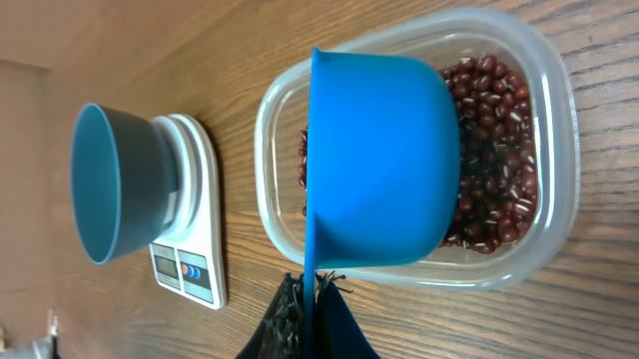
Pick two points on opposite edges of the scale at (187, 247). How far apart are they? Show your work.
Physical size ≈ 22.1 cm
Opposite edges: (177, 113), (189, 298)
Size in the image = √((189 − 177)² + (298 − 113)²) = 185 px
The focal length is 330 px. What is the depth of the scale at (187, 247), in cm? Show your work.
Depth = focal length × physical size / size in the image = 330 × 22.1 / 185 = 39.4 cm
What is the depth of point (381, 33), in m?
0.151
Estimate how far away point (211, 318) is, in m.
0.386
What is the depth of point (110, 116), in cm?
30.2
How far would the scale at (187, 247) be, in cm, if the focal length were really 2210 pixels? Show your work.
Depth = focal length × physical size / size in the image = 2210 × 22.1 / 185 = 264.0 cm
